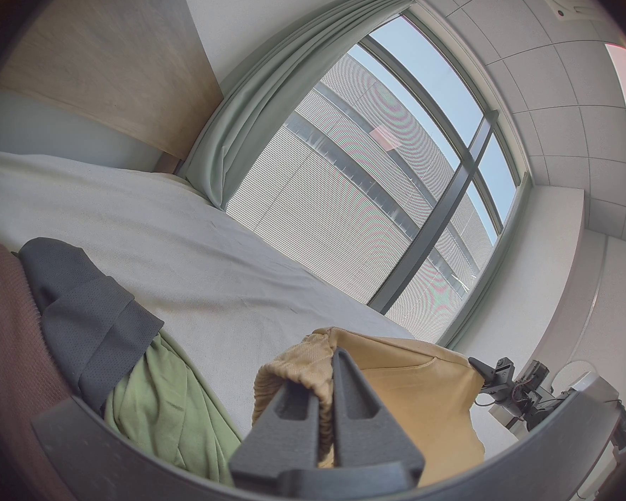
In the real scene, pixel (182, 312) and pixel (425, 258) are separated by 149 cm, point to point.
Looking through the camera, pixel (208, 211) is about 67 cm away.
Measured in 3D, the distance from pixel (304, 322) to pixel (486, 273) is 206 cm.
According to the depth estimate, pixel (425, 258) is 127 cm from the camera.
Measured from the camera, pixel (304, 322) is 42 cm away.
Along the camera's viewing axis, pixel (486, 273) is 142 cm out.
